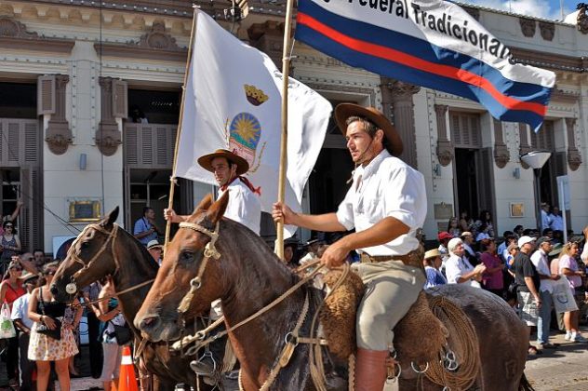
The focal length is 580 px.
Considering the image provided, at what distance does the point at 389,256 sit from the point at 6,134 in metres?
11.9

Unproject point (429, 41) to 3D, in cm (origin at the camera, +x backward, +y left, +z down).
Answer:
(-559, -130, -148)

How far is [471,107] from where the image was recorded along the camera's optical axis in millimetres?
18219

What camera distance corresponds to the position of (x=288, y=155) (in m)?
7.85

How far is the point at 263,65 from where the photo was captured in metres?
8.13

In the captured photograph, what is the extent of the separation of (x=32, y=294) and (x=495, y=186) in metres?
14.6

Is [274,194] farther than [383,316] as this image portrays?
Yes

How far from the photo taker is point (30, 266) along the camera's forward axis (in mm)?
9375

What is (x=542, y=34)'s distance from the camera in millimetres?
19562

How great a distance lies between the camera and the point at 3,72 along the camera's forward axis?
41.5 ft

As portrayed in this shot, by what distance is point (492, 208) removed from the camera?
1825cm

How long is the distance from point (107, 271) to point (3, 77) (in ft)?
29.6

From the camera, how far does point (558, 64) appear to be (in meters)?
19.5

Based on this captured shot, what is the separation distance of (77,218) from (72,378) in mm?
4449

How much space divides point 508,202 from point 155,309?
56.2 feet

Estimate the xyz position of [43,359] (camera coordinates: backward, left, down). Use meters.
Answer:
(-7.19, 3.09, 2.02)

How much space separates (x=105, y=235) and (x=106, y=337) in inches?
89.8

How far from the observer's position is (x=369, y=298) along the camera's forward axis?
138 inches

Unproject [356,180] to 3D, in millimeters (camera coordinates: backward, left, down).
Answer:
(-3941, -424, -104)

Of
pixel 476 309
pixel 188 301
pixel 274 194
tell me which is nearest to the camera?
pixel 188 301

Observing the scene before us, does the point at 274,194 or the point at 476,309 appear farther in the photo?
the point at 274,194

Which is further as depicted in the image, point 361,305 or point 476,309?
point 476,309

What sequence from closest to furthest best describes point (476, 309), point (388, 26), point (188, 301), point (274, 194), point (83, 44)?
point (188, 301), point (476, 309), point (388, 26), point (274, 194), point (83, 44)
